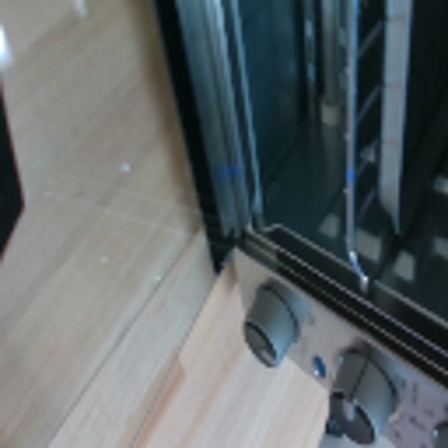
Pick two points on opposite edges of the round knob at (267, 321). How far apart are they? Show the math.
Actual size: about 3.0 cm
Edge pixels: (250, 313), (294, 335)
Apparent size = sqrt((294 - 250)^2 + (335 - 313)^2) = 49 px
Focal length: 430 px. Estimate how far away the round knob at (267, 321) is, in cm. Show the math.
Depth = focal length * actual size / apparent size = 430 * 3.0 / 49 = 26.3 cm
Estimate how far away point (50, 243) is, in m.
0.20
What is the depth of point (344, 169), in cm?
29.5
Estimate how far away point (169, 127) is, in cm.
24.6
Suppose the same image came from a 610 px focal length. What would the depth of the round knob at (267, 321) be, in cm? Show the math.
Depth = focal length * actual size / apparent size = 610 * 3.0 / 49 = 37.3 cm
